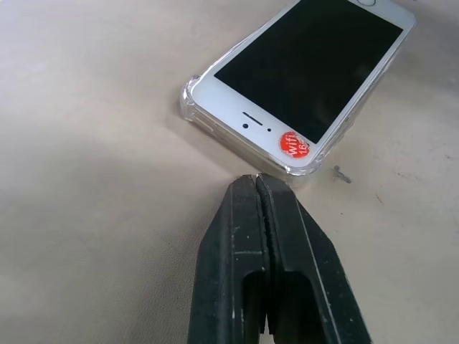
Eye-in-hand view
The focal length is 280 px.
- red round sticker pixel: (295, 146)
